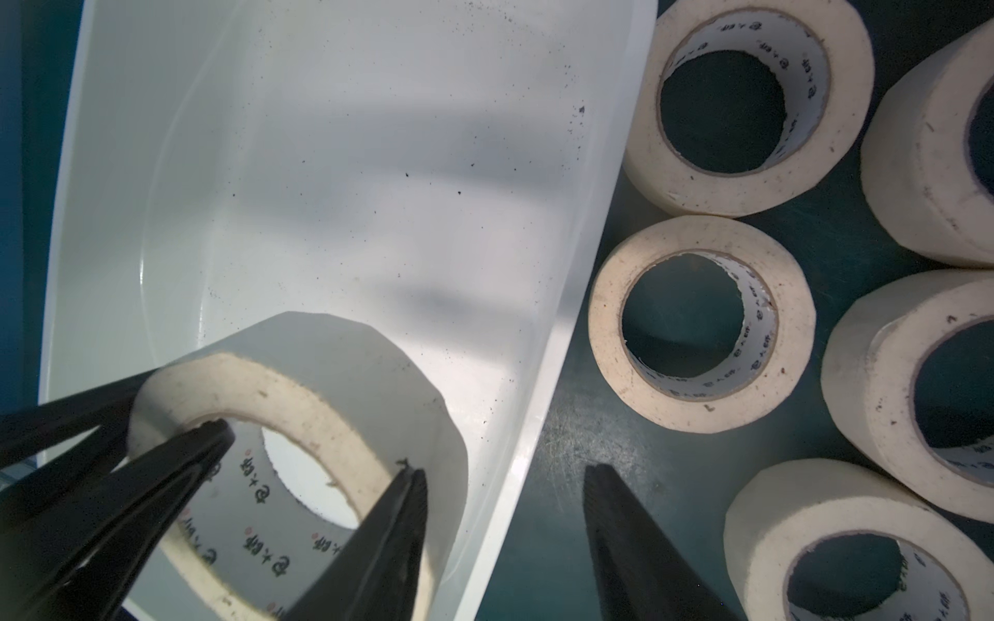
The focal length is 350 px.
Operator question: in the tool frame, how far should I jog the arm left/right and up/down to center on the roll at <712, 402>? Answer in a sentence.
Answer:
Move the gripper 4.8 in to the right and 1.8 in down.
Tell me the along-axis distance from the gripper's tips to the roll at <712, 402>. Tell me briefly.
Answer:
3.6 in ahead.
